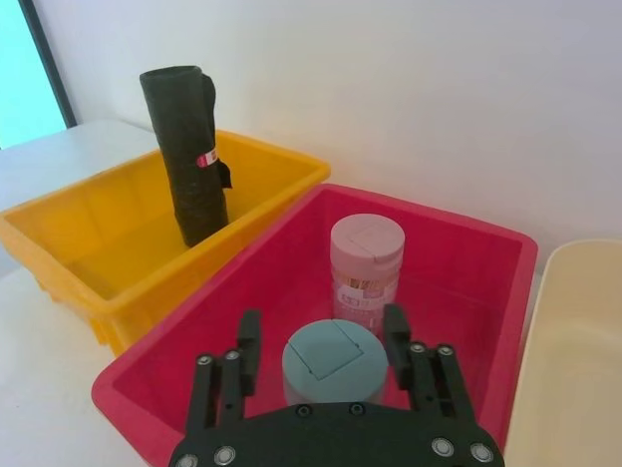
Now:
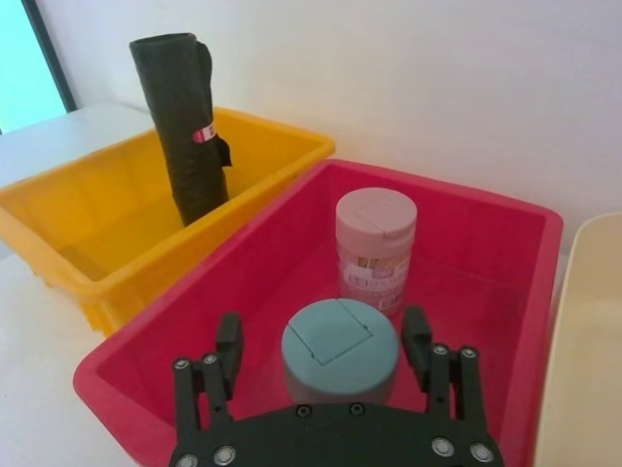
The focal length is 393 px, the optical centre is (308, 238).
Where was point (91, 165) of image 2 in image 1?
[97, 185]
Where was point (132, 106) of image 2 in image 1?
[132, 123]
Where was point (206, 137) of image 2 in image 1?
[209, 161]
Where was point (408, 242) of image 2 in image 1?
[396, 265]
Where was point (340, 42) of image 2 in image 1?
[335, 73]
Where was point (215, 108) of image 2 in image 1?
[217, 132]
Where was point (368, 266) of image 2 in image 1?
[359, 287]
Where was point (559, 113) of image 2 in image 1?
[536, 146]
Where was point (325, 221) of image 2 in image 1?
[319, 241]
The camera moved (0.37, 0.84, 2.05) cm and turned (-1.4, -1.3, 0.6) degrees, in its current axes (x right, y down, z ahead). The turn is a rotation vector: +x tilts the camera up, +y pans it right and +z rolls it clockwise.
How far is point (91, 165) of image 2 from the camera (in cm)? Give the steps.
In image 1: (97, 185)
Lens distortion: small
Without the rotation = (97, 185) rotated by (1.4, 1.3, -0.6) degrees = (107, 178)
Disparity in x = 107 − 91 = 16 px
Pixels from centre = 107 − 308 = -201 px
Depth = (focal length × move right − pixels from centre × move ahead) / disparity = (393 × 0.37 − (-201) × 2.05) / 16 = (145.41 − (-412.05)) / 16 = 557.46 / 16 = 34.8 cm
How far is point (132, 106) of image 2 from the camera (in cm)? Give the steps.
In image 1: (132, 123)
Lens distortion: small
Without the rotation = (132, 123) rotated by (1.4, 1.3, -0.6) degrees = (140, 115)
Disparity in y = 115 − 106 = 9 px, too small to triangulate
Estimated depth ≈ 64.5 cm
